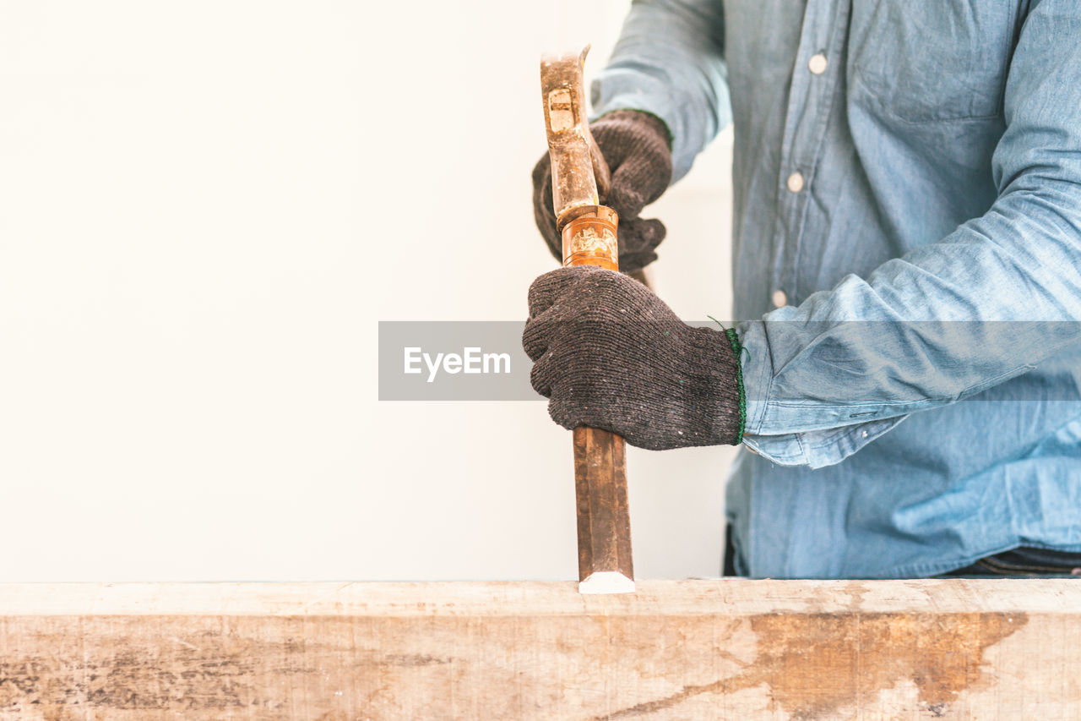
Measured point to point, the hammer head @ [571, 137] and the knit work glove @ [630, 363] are 17.4 cm apart.
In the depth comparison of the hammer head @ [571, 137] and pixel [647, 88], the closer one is the hammer head @ [571, 137].
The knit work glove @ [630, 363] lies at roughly 60.7 cm from the camera.
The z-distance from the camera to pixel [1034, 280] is 60.8 cm.
